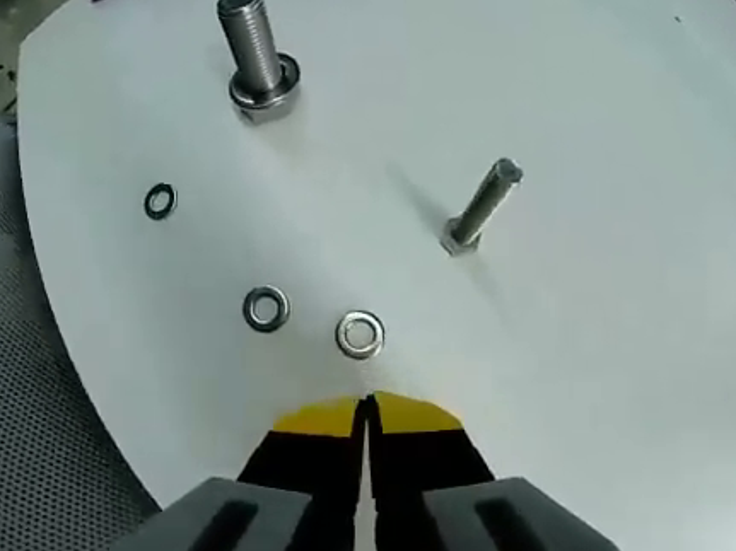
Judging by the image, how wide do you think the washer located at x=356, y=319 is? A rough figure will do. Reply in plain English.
A grasp on the washer located at x=356, y=319 requires a jaw opening of about 2 centimetres.
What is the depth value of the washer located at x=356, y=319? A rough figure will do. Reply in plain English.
The estimated depth of the washer located at x=356, y=319 from the camera is 14 centimetres.
